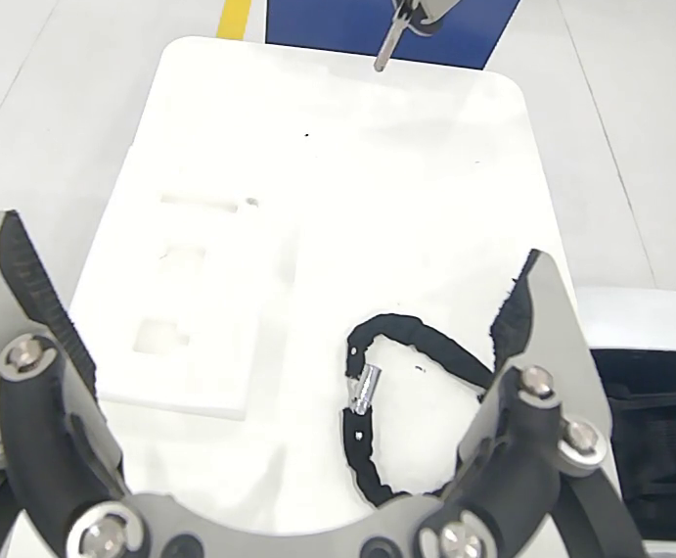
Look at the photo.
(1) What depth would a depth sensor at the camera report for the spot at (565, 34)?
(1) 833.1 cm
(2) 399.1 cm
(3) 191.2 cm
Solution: (3)
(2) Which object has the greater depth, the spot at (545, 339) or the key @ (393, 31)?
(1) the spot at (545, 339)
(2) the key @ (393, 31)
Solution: (2)
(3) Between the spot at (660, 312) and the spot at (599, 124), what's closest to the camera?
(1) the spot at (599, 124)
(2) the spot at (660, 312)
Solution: (2)
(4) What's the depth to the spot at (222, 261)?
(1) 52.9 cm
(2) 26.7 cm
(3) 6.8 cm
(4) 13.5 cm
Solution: (1)
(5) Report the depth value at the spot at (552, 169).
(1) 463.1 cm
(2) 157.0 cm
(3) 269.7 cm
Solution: (2)
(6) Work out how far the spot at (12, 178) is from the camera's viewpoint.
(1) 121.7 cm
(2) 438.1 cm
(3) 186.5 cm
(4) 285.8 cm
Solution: (1)
